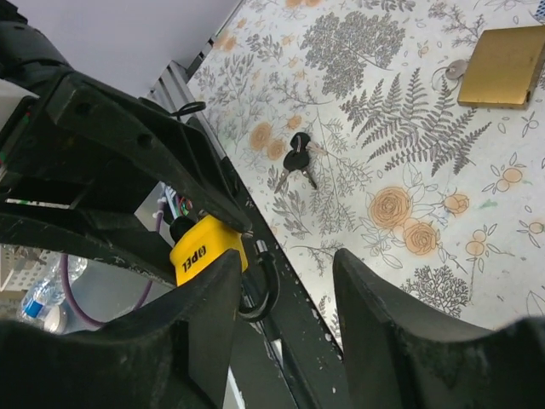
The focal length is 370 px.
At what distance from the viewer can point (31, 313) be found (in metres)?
0.706

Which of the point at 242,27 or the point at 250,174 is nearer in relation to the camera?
the point at 250,174

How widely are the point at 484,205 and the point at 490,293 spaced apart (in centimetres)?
6.6

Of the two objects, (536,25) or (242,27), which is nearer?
(536,25)

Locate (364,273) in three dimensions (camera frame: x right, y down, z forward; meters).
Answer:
(0.028, 0.021, 0.108)

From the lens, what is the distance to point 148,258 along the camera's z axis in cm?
23.2

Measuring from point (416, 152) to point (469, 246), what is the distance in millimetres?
97

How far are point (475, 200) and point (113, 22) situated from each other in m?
0.660

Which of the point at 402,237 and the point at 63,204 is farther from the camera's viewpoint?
the point at 402,237

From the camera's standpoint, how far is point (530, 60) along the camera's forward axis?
26.4 cm

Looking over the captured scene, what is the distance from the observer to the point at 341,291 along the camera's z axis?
13.0 centimetres

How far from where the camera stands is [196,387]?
8.2cm

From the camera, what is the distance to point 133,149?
195mm

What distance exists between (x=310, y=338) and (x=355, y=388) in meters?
0.247

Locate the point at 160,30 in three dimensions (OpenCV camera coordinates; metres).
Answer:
(-0.208, -0.325, 0.697)

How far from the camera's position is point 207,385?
0.092 meters

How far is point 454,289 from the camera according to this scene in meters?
0.269

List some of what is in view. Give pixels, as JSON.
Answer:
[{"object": "shackle", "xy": [265, 285]}]
